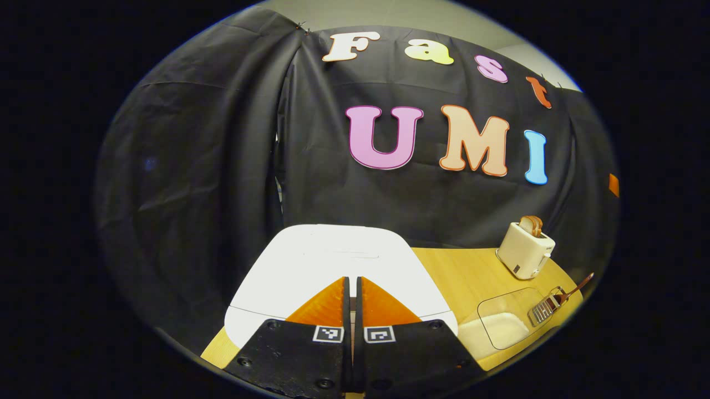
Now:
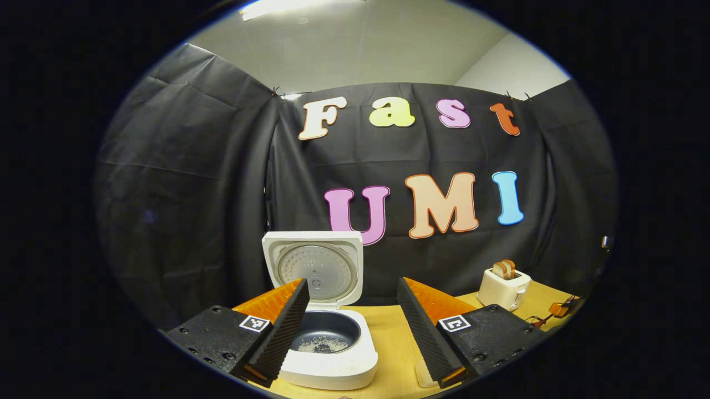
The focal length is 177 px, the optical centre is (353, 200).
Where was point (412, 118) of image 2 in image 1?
[451, 60]
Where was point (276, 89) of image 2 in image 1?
[301, 24]
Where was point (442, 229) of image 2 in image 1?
[473, 166]
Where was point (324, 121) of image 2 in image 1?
[353, 47]
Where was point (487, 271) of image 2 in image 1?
[513, 224]
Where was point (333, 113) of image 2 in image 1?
[364, 43]
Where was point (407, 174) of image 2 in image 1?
[443, 103]
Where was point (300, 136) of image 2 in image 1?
[325, 58]
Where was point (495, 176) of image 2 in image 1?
[526, 132]
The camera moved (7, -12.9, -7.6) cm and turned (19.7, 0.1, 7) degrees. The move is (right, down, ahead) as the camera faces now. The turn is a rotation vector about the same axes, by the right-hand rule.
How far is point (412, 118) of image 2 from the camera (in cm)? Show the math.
Match in image 1: (451, 60)
Lens distortion: too large to triangulate
Depth ≈ 72.6 cm
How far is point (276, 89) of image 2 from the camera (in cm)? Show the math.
Match in image 1: (301, 24)
Lens distortion: too large to triangulate
Depth ≈ 86.8 cm
